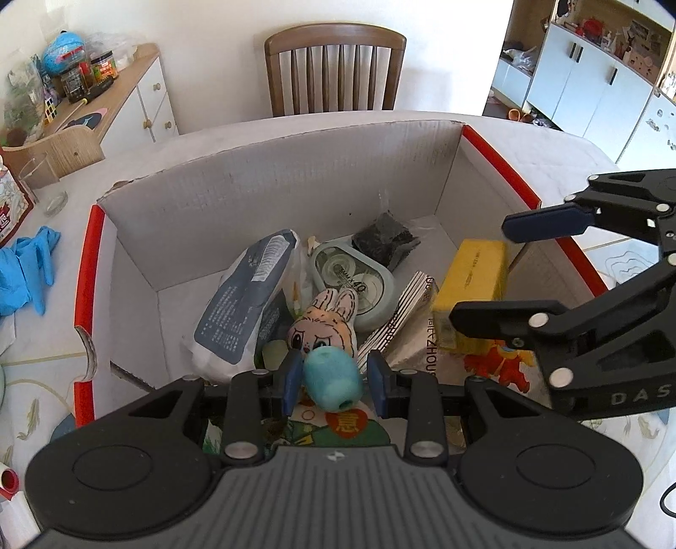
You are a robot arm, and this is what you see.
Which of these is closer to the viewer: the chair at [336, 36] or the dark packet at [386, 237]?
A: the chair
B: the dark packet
B
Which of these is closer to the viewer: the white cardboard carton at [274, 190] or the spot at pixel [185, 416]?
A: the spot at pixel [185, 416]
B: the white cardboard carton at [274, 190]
A
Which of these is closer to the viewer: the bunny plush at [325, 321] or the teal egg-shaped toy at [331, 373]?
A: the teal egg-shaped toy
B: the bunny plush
A
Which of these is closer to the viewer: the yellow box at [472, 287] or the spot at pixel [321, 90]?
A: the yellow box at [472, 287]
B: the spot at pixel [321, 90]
A
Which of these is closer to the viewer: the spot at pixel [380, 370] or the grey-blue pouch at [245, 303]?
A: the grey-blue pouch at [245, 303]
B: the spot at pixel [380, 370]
B
